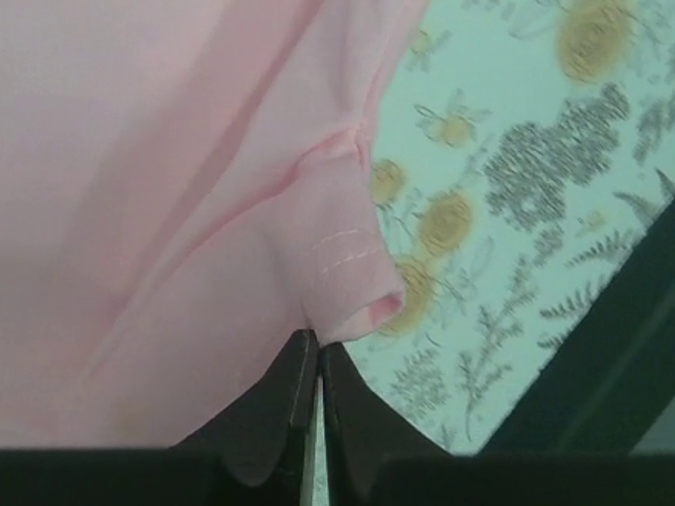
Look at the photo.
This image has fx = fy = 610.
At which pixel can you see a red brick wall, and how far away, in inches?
This image doesn't seem to have a red brick wall in it.
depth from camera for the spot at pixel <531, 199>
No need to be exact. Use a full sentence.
The z-distance from the camera to the spot at pixel <531, 199> is 12 inches.
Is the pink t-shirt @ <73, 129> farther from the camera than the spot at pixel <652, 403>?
Nope
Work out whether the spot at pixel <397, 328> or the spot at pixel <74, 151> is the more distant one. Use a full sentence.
As for the spot at pixel <397, 328> and the spot at pixel <74, 151>, the farther away is the spot at pixel <397, 328>.
